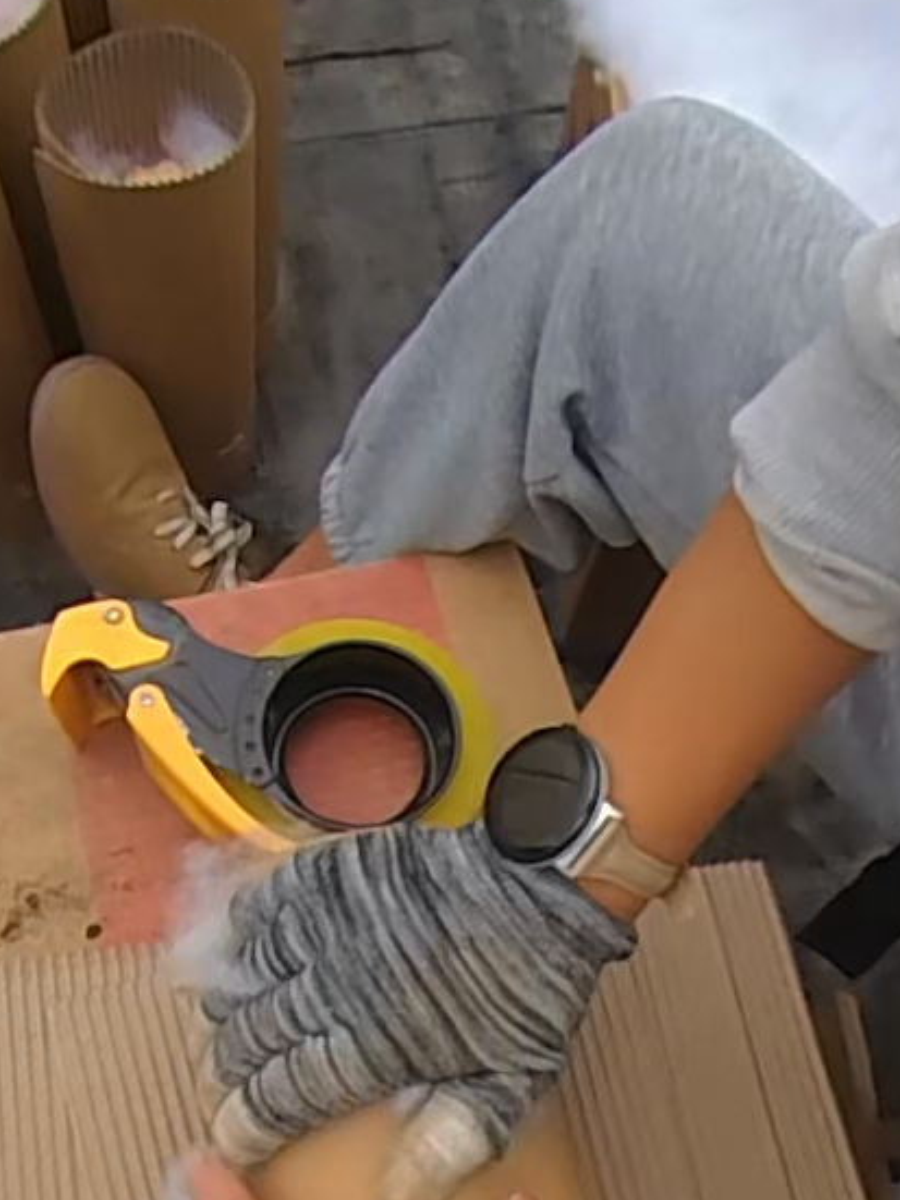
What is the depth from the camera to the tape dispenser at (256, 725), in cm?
47.4
